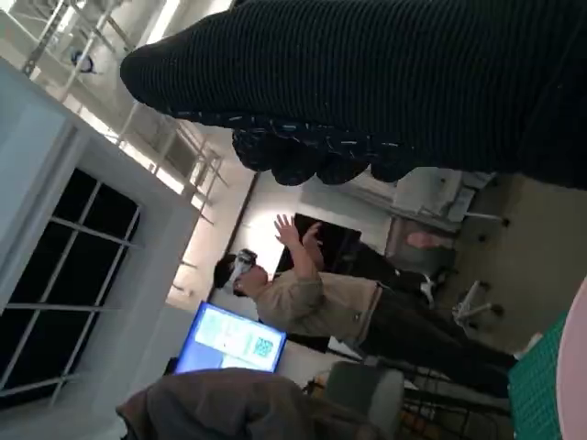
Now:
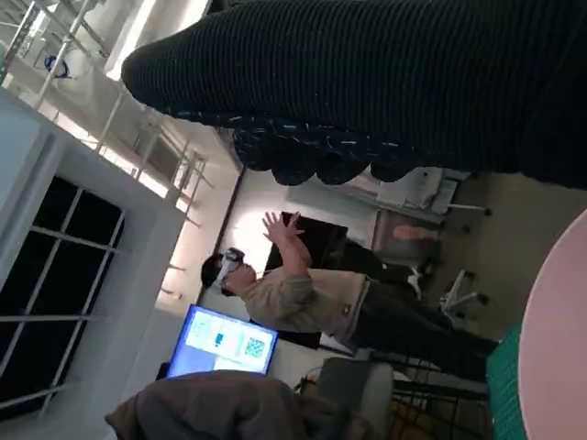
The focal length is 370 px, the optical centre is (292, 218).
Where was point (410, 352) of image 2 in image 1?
[420, 361]
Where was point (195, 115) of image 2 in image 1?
on the gripper
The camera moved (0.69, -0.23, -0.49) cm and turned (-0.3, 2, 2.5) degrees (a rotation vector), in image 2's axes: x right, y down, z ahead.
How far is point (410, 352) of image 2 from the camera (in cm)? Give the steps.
In image 1: (420, 361)
Lens distortion: small
With the camera's turn undone = (420, 361) rotated by (0.3, -2, -2.5) degrees = (411, 352)
Shift in x = 411 - 410 = 1 px, too small to triangulate
Depth ≈ 139.4 cm
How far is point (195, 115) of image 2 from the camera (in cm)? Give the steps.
In image 1: it moves with the camera, so can't triangulate
Depth ≈ 9.5 cm
